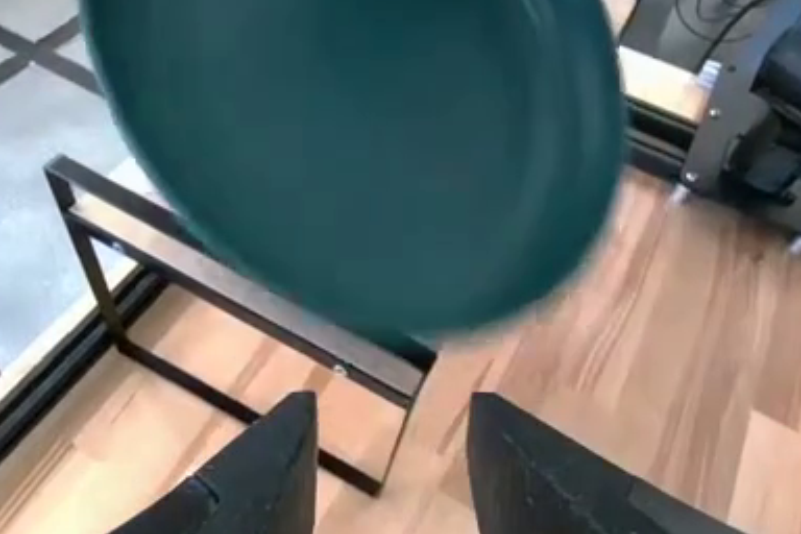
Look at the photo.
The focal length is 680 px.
Please check if the fingers are aligned to the green plate @ (359, 113) within 1 inch. Nope
The green plate @ (359, 113): how far in front of the fingers, along the direction the hand points? In inches, please. Around 5.8 inches
